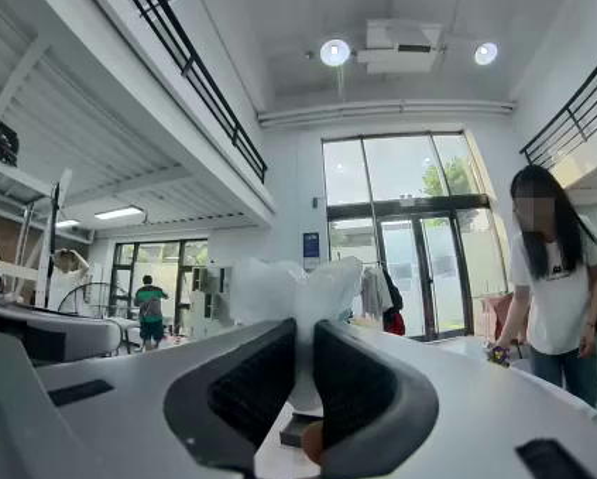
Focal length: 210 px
Of the two, point (498, 262) and point (292, 67), which is closest to the camera?
=> point (498, 262)
Estimate depth: point (340, 91). In cm, please. Round it. Leave out the unit.
=> 387
Let me know the depth of point (196, 329). In cm, please. Round it. Leave out the unit.
=> 346
Tell me the distance from the camera to point (275, 194). In cm, please. Round it. Leave out the unit.
=> 429
